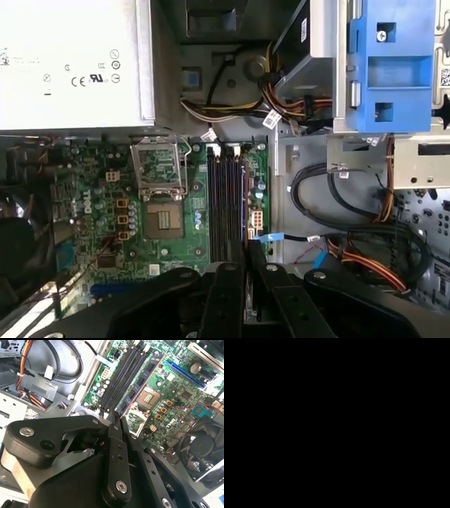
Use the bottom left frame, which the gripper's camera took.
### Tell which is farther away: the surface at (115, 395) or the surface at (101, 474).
the surface at (115, 395)

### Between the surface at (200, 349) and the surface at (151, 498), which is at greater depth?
the surface at (200, 349)

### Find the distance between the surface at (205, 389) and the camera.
28.8 cm

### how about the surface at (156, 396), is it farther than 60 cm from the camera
no

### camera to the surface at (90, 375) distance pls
28.7 cm

